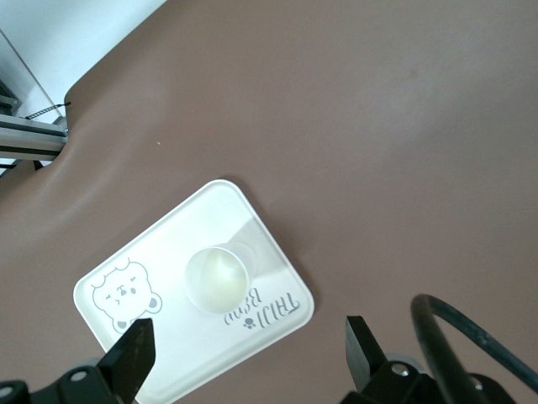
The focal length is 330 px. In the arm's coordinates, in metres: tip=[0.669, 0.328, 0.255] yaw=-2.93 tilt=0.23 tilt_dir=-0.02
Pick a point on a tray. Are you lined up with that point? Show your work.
Tray: pixel (151, 252)
Going straight down, the gripper lands at: (305, 236)
Error right in the image ≈ -0.215 m
Error up in the image ≈ -0.026 m
Image right, in the arm's axes = (cos(yaw), sin(yaw)) = (cos(-2.93), sin(-2.93)) = (-0.978, -0.210)
Image up, in the arm's axes = (-sin(yaw), cos(yaw)) = (0.210, -0.978)
Move = error right · image right + error up · image up = -0.215 · (-0.978, -0.210) + (-0.026) · (0.210, -0.978) = (0.205, 0.071) m
Target = tip + move = (0.669, 0.328) + (0.205, 0.071) = (0.874, 0.399) m
Distance to move = √(0.205² + 0.071²) = 0.217 m
Lined up (within 0.02 m)? 0.217 ≥ 0.02, so no
